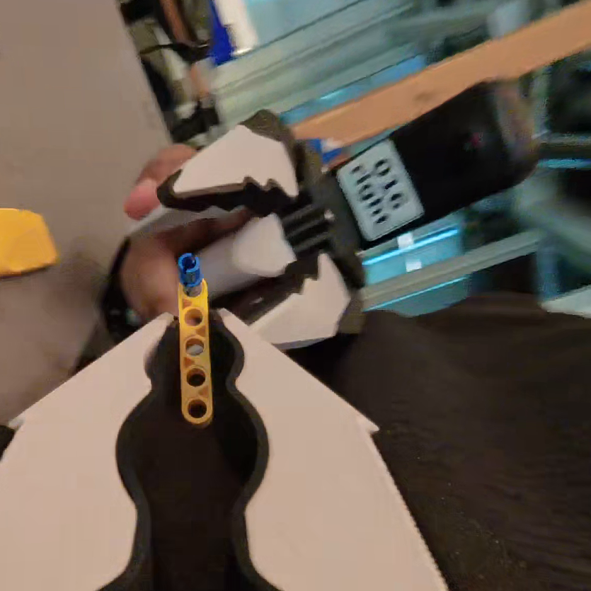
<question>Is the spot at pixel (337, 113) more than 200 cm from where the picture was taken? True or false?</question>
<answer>true</answer>
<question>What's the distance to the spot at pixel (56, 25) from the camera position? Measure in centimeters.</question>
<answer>about 39.1 cm</answer>
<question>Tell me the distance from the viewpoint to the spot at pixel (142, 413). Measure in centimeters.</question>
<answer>about 9.4 cm</answer>
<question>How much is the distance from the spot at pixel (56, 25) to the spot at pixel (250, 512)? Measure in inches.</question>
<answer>about 16.1 in</answer>
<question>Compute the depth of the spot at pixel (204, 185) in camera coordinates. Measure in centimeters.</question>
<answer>about 16.6 cm</answer>
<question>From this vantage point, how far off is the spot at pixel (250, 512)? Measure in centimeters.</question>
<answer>about 7.6 cm</answer>
